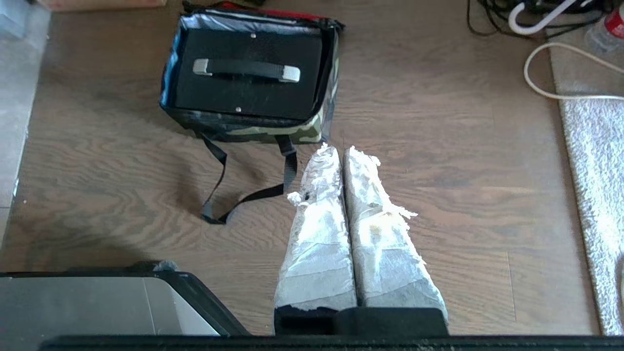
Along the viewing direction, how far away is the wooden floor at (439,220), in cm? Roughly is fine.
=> 64
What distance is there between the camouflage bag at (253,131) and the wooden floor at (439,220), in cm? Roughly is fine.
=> 41
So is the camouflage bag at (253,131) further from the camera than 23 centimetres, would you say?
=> yes
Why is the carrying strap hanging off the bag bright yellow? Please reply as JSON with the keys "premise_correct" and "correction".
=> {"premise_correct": false, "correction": "The strap hanging off the bag is black, not bright yellow."}
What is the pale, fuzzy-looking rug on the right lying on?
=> The pale rug is lying on the wood-look floor.
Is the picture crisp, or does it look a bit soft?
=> The picture looks a bit soft and lacks fine detail, though the main objects are still easy to make out.
